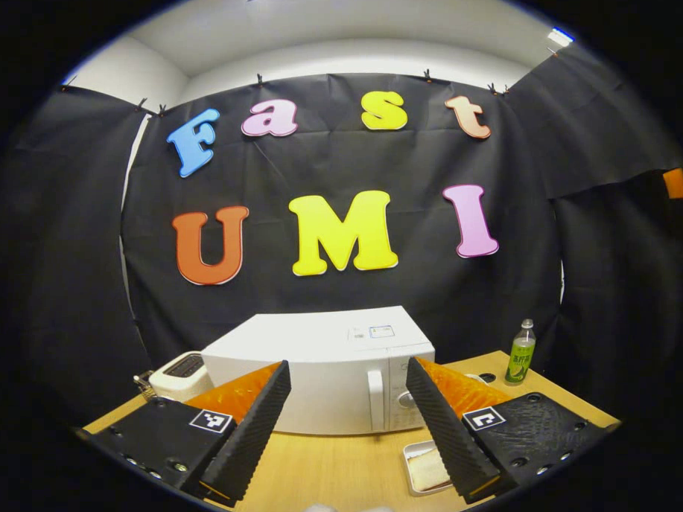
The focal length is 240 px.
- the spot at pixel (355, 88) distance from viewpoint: 76.9 cm
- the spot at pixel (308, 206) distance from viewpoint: 76.0 cm
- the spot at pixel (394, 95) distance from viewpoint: 77.6 cm
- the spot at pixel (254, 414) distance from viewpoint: 7.6 cm
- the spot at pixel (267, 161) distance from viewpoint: 76.0 cm
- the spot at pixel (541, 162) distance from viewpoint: 65.0 cm
